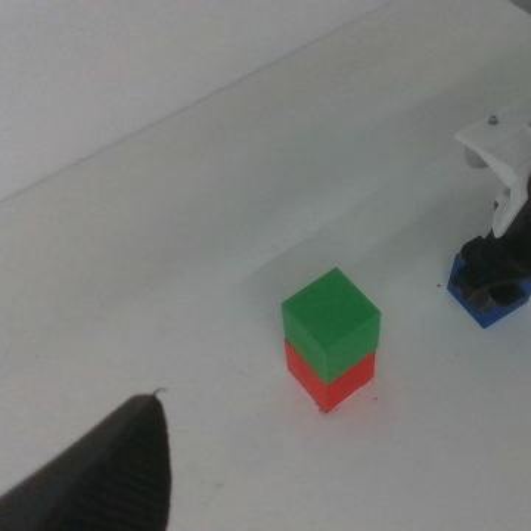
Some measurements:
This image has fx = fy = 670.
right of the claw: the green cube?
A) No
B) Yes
A)

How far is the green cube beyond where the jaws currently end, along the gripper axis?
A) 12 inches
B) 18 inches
A)

